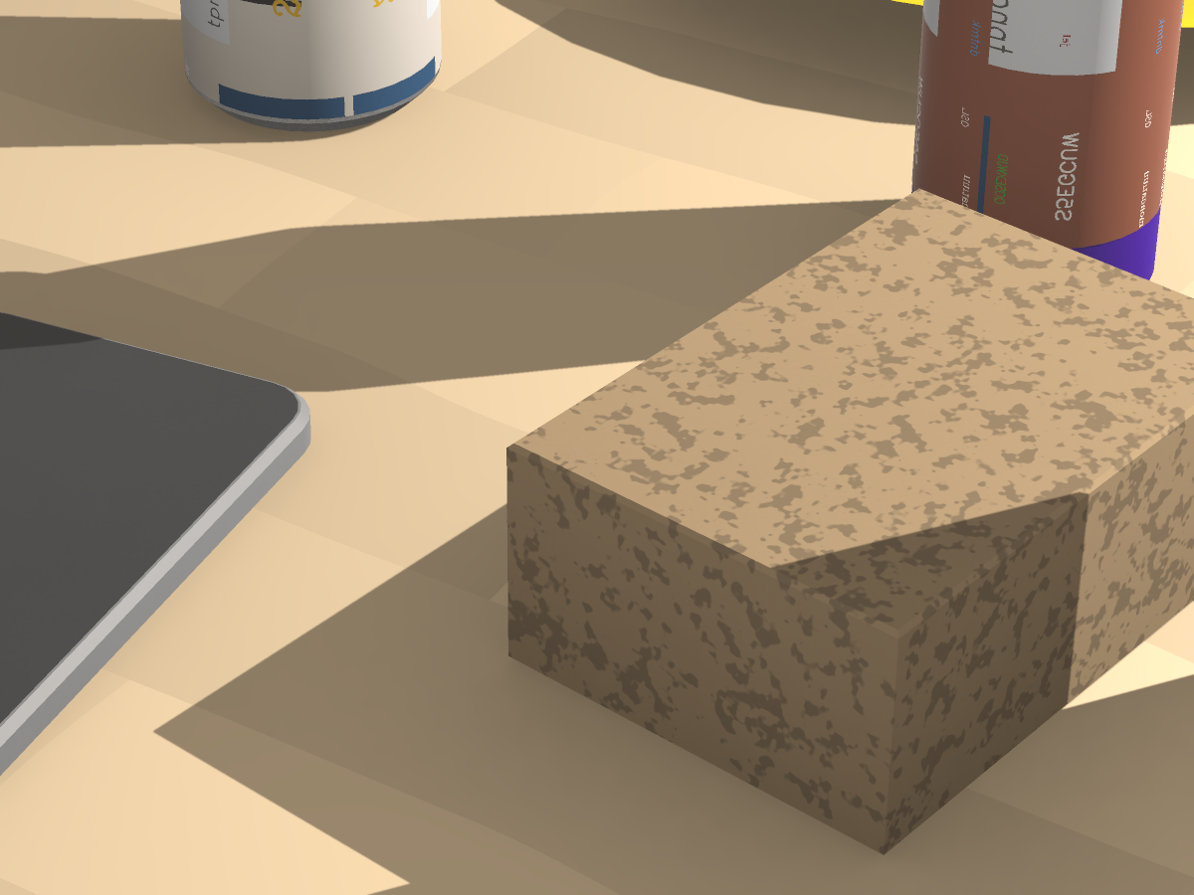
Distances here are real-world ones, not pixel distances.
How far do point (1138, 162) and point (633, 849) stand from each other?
7.33 inches

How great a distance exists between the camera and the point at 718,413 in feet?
1.794

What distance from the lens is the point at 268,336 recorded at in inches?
25.34

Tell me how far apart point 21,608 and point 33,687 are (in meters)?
0.021

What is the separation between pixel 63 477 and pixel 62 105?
14.9 cm

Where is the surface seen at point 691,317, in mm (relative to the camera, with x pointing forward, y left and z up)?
(650, -17, 24)

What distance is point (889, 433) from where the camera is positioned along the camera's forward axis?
54.2 cm

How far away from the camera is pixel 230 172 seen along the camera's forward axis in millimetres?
695

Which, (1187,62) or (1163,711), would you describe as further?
(1187,62)

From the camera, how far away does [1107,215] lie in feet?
2.103

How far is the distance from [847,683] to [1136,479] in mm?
63

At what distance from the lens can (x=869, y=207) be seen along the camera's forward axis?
0.685 m

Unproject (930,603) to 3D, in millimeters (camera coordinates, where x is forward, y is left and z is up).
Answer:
(505, -48, -22)

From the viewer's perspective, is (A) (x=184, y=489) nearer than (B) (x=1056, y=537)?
No

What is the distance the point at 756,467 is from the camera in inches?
21.02

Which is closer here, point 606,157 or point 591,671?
point 591,671

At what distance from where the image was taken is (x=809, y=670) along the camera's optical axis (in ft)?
1.690
